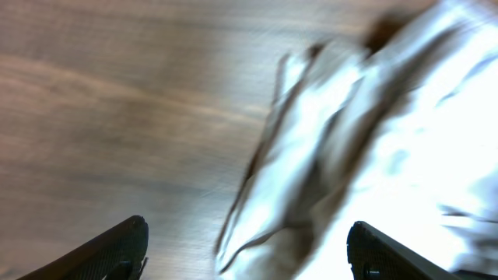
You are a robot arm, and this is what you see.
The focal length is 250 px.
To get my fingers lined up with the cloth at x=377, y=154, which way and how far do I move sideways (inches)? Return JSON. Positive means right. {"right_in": 3.7}
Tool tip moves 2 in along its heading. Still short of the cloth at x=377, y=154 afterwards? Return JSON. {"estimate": true}
